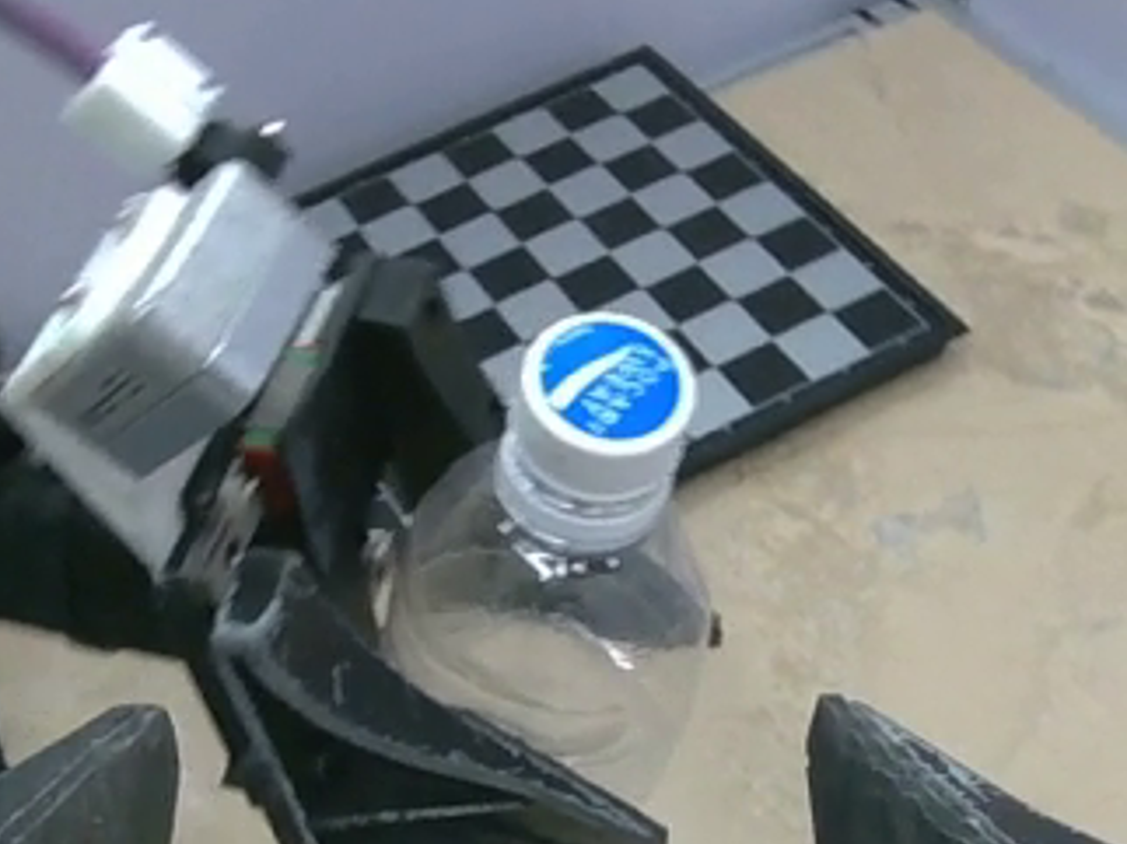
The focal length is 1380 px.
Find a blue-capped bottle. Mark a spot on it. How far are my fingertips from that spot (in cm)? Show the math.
Where the fingertips would meet: pixel (483, 730), depth ≈ 14.9 cm
Blue-capped bottle: pixel (551, 604), depth ≈ 26.1 cm
Ahead = object depth - fingertip depth = 26.1 - 14.9 = 11.2 cm
Right of the fingertips ≈ 1.2 cm
Down from the fingertips ≈ -1.0 cm
Straight-line distance = sqrt(ahead^2 + right^2 + down^2) = sqrt(11.2^2 + 1.2^2 + (-1.0)^2) = 11.3 cm
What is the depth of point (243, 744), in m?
0.281
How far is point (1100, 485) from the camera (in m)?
0.658
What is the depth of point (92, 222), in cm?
80.0
